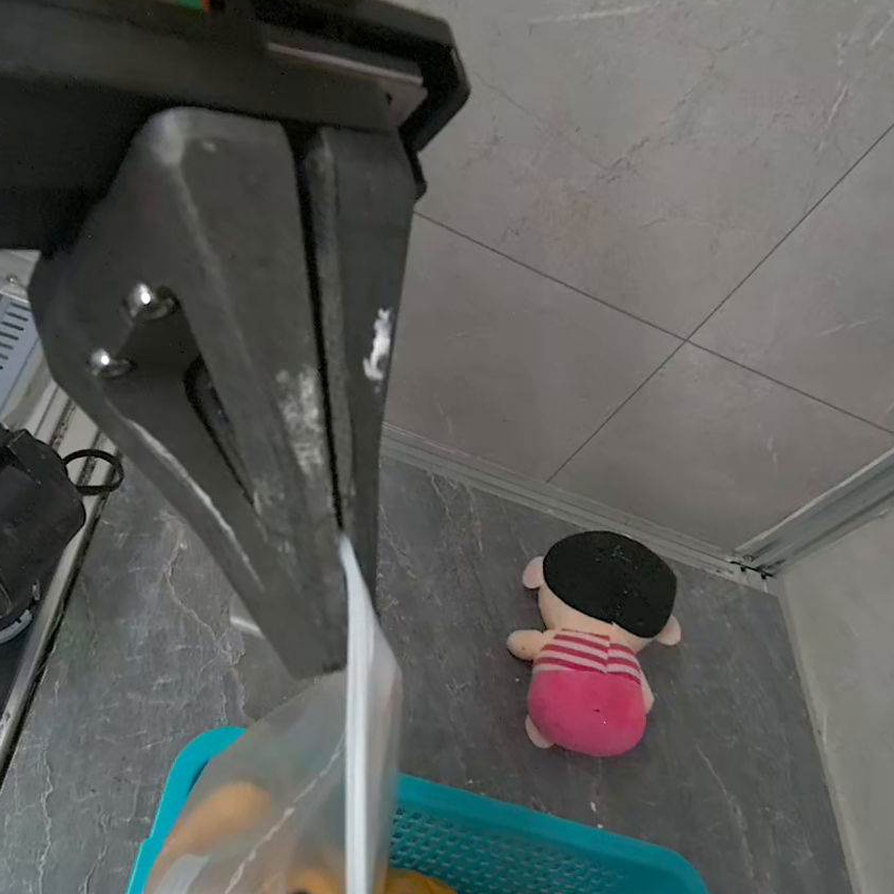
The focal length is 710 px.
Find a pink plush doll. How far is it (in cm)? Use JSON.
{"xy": [606, 586], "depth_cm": 59.0}
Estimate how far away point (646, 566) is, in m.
0.597
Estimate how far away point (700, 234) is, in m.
0.563
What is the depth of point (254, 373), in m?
0.107
